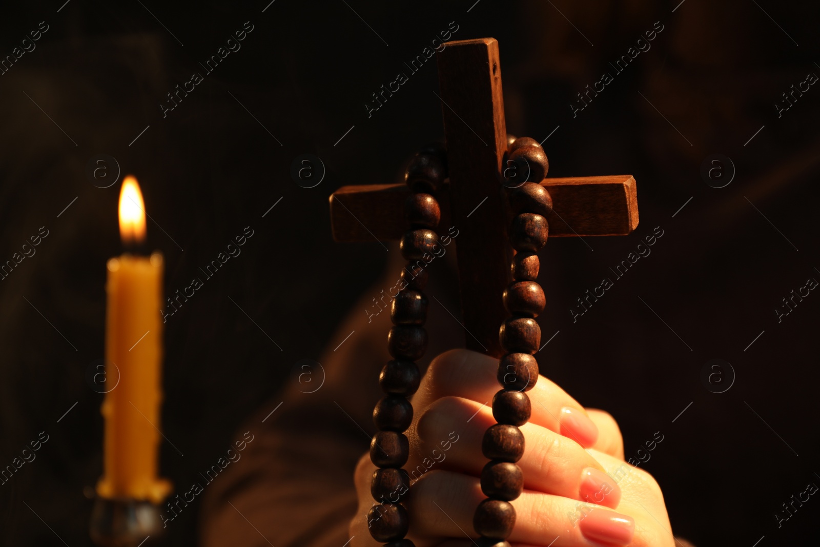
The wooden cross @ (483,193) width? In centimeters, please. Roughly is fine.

Close to 9cm.

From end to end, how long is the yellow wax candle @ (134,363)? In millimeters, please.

It comes to about 84mm.

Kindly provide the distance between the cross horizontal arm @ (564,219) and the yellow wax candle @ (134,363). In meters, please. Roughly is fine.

0.12m

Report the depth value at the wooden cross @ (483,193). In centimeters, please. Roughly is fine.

It's roughly 23cm from the lens.

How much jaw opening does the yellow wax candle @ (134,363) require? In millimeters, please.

The yellow wax candle @ (134,363): about 14mm.

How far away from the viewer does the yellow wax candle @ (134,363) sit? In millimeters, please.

I'd estimate 203mm.

